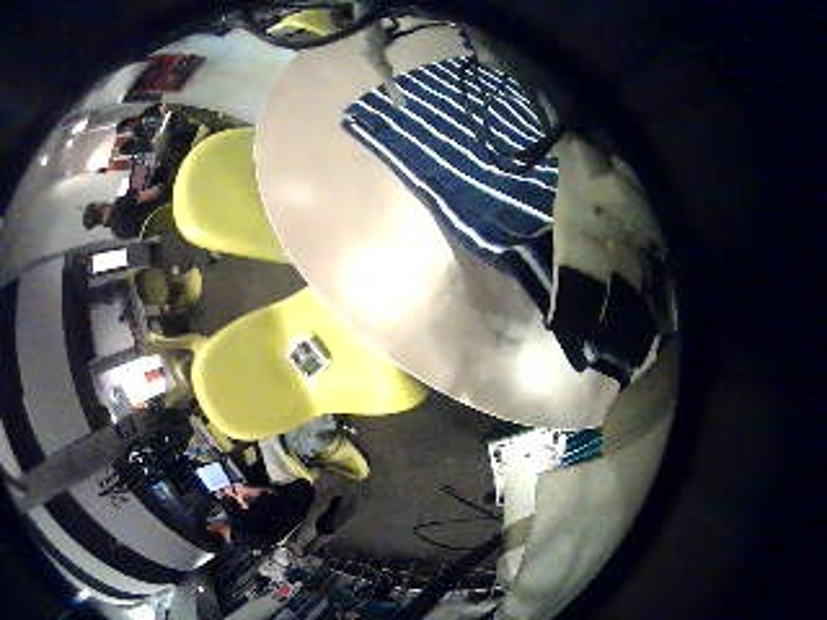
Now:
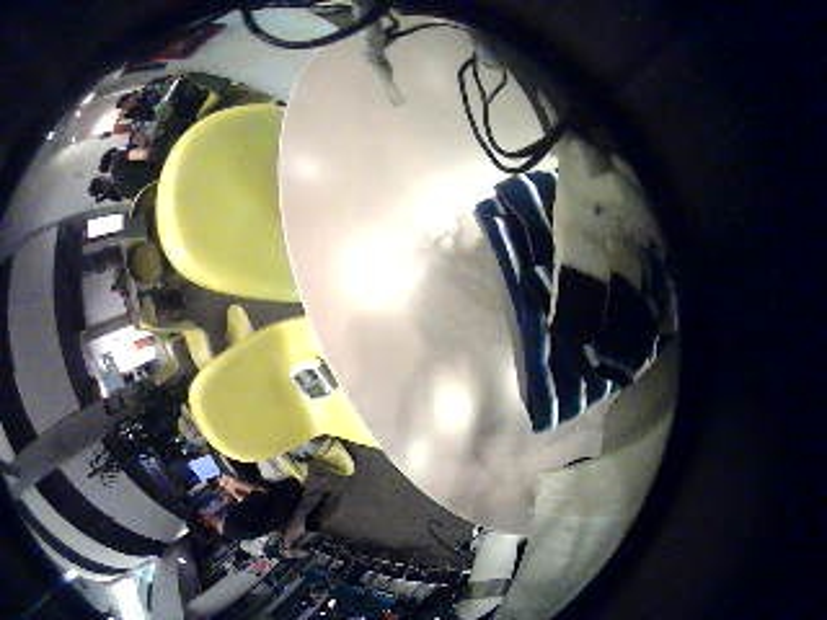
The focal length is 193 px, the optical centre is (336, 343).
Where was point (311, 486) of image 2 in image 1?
[322, 487]
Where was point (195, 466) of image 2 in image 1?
[202, 474]
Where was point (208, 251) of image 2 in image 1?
[211, 222]
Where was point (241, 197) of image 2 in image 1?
[235, 190]
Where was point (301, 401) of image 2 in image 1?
[300, 381]
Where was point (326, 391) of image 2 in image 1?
[321, 362]
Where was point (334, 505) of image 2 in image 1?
[349, 509]
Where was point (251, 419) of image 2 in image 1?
[251, 396]
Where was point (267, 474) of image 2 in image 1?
[275, 476]
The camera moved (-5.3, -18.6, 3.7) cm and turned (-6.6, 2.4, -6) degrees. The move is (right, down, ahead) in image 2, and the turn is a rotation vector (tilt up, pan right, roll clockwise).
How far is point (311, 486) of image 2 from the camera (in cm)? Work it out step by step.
Match in image 1: (322, 487)
Lens distortion: too large to triangulate
Depth by eye ≈ 106.3 cm
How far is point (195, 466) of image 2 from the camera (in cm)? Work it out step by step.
Match in image 1: (202, 474)
Lens distortion: too large to triangulate
Depth by eye ≈ 104.3 cm
